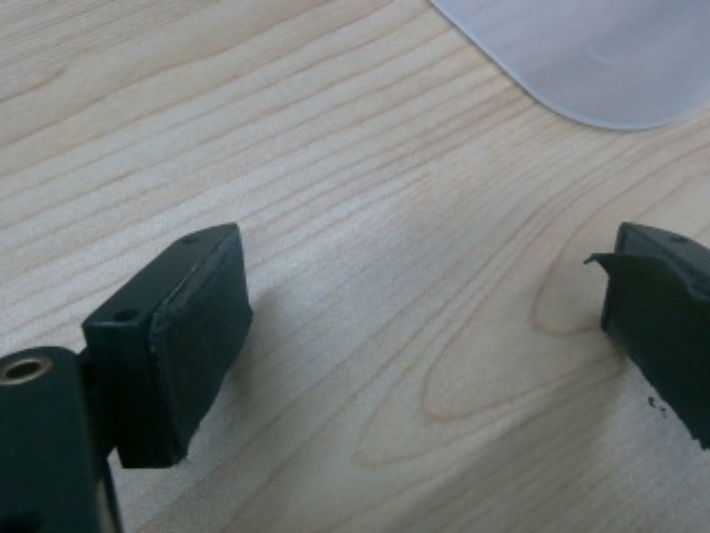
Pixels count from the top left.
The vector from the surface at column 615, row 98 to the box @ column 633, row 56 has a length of 1.8 cm.
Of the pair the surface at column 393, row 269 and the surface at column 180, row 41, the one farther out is the surface at column 180, row 41.
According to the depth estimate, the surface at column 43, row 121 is 13.2 cm from the camera.
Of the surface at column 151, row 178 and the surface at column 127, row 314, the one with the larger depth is the surface at column 151, row 178.
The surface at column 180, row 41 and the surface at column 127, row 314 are 10.5 cm apart.
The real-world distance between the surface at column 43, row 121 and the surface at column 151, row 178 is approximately 3.7 cm.
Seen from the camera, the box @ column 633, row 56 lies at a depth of 13.1 cm.
